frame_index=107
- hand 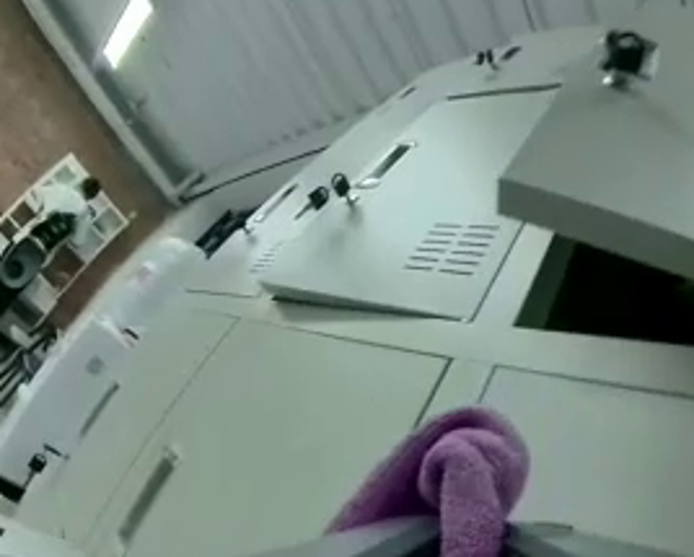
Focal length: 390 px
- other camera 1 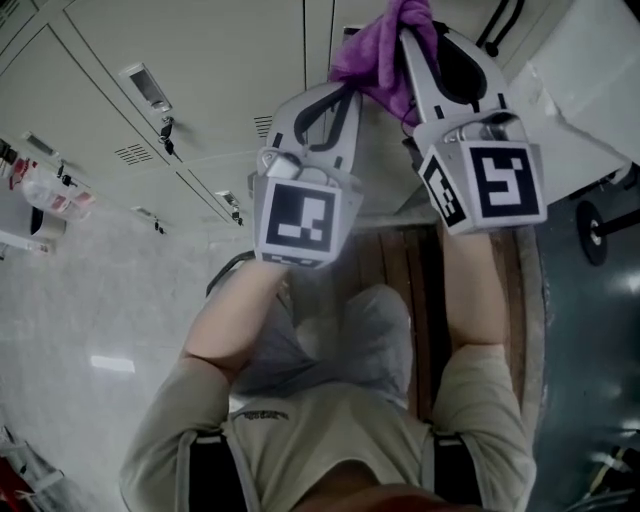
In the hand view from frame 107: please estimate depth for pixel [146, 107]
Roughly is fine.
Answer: about 4.2m
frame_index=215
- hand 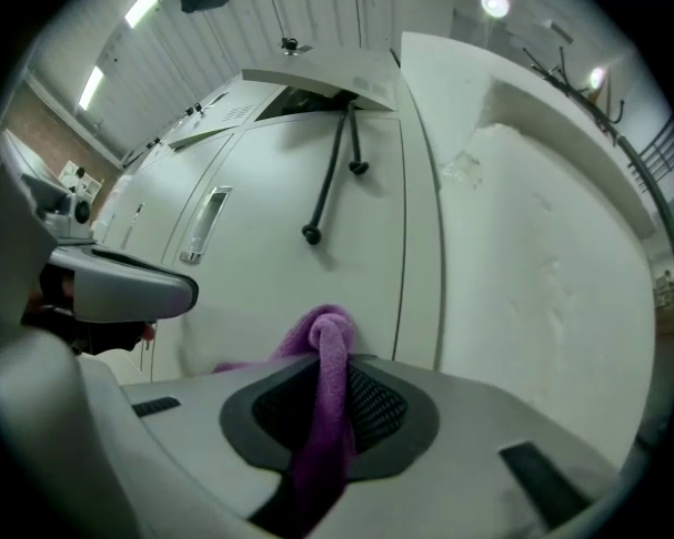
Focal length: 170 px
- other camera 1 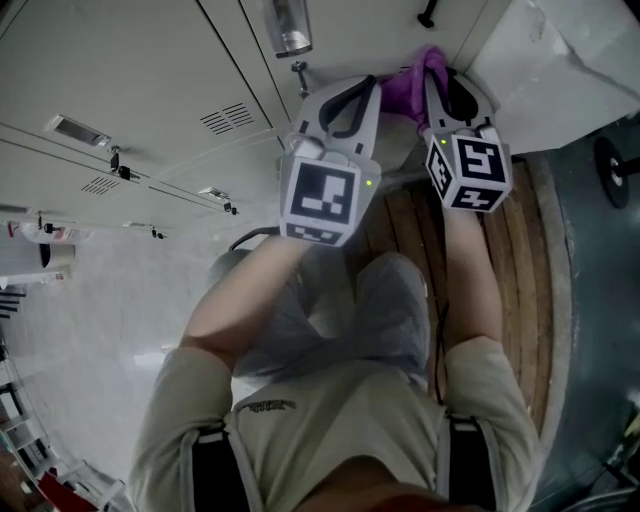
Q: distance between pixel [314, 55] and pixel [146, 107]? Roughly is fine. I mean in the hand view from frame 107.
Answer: about 2.5m
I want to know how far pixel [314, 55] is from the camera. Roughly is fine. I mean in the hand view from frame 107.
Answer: about 2.6m
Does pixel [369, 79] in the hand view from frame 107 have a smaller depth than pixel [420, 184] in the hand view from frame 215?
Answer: no
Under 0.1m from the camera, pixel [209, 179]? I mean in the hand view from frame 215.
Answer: no
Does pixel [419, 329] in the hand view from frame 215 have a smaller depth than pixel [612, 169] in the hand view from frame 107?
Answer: yes
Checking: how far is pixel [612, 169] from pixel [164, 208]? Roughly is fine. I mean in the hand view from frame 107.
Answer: about 5.2m
